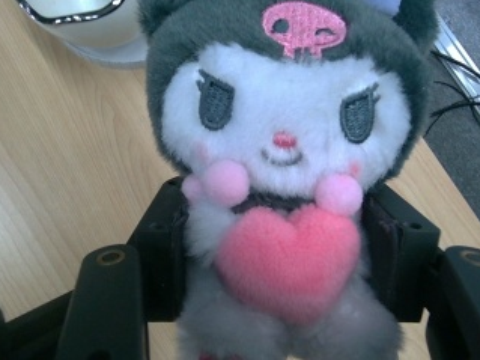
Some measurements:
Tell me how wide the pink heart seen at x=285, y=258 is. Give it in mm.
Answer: approximately 29 millimetres
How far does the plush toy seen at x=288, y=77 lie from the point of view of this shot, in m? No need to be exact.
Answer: approximately 0.07 metres
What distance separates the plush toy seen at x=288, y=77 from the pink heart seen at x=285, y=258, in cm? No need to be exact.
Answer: approximately 4 centimetres
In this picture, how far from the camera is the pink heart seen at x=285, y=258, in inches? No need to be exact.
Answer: approximately 3 inches
